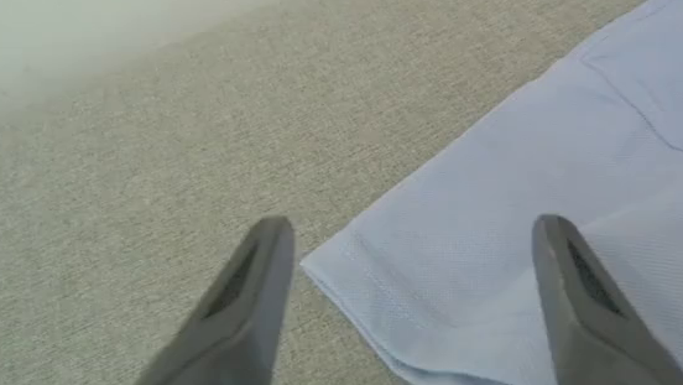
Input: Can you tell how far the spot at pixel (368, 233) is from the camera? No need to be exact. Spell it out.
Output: twenty-two centimetres
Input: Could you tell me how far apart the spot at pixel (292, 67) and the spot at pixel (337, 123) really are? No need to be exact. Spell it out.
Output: five centimetres
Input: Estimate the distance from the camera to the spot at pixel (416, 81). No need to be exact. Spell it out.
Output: twenty-seven centimetres
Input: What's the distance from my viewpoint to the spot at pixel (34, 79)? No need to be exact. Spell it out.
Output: forty-eight centimetres
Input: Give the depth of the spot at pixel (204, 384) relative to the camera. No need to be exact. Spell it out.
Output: eight centimetres
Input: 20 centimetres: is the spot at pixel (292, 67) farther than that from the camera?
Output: yes
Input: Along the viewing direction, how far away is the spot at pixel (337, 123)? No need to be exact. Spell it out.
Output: twenty-seven centimetres
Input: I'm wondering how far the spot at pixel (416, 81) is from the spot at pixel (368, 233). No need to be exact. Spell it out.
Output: nine centimetres
